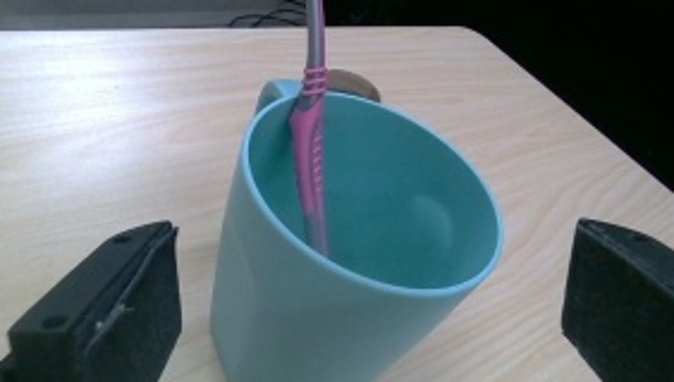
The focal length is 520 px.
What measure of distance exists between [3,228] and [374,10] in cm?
140.3

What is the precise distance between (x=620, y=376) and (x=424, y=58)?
0.438 meters

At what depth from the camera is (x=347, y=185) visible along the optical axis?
0.701 ft

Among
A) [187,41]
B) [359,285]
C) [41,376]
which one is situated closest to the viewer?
[41,376]

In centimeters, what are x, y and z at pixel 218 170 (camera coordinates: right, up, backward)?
(-6.6, 1.1, -28.7)

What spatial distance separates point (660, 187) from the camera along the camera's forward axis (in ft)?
1.559

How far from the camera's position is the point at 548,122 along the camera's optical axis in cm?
48.9

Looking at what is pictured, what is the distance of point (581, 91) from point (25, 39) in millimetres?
1086

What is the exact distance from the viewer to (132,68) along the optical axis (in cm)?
32.5

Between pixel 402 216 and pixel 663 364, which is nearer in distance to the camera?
pixel 663 364

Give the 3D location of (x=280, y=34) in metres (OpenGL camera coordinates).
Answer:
(-0.046, 0.126, -0.426)

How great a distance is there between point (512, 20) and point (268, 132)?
3.891 ft

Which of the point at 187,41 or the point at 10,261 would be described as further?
the point at 187,41

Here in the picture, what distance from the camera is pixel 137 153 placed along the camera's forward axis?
0.899 feet

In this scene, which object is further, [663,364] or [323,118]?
[323,118]

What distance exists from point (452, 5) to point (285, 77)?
1087 mm

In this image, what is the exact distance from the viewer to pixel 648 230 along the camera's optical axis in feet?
1.352

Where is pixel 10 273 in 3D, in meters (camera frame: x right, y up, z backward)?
(-0.131, -0.033, -0.202)

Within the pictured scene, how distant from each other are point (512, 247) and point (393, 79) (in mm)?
179

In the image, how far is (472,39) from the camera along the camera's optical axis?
57.4cm

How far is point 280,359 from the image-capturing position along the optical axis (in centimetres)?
16.8

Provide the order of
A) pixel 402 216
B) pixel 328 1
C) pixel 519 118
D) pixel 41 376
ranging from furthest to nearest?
pixel 328 1
pixel 519 118
pixel 402 216
pixel 41 376

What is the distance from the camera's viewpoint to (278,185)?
0.661 feet
